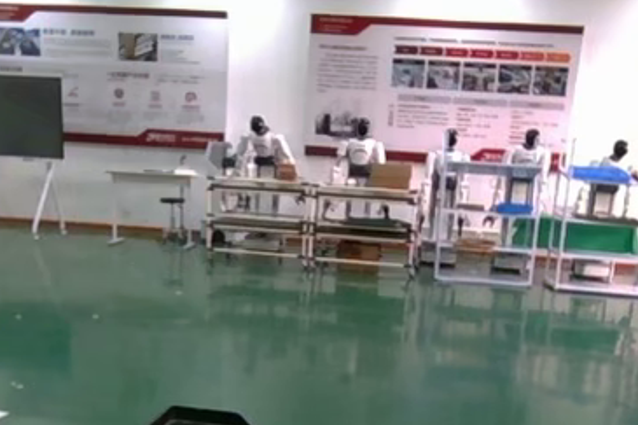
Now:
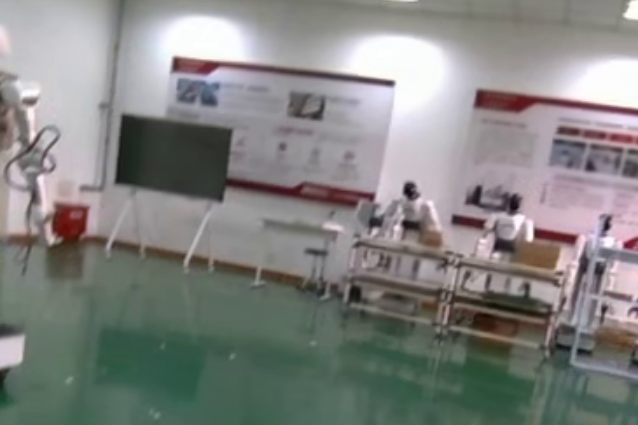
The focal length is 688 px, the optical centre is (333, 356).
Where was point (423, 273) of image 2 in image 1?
[284, 208]
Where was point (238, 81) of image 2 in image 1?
[59, 25]
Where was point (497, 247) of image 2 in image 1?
[351, 173]
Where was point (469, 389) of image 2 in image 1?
[343, 316]
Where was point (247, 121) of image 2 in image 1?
[76, 69]
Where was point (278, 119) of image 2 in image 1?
[110, 64]
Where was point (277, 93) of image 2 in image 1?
[103, 35]
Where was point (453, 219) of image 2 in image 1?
[306, 150]
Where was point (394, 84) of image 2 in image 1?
[226, 16]
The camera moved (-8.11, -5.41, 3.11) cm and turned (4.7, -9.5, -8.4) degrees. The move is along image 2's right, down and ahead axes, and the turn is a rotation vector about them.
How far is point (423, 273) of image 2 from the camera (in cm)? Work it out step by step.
Same point in image 1: (284, 208)
Lens distortion: small
Without the rotation = (284, 208) rotated by (-4.7, 9.5, 8.4) degrees = (416, 268)
Disparity in x = 416 − 423 = -7 px, too small to triangulate
Depth ≈ 640.6 cm
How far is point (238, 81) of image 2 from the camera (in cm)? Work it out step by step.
Same point in image 1: (59, 25)
Lens distortion: small
Without the rotation = (59, 25) rotated by (-4.7, 9.5, 8.4) degrees = (233, 79)
Disparity in x = 233 − 238 = -5 px, too small to triangulate
Depth ≈ 723.2 cm
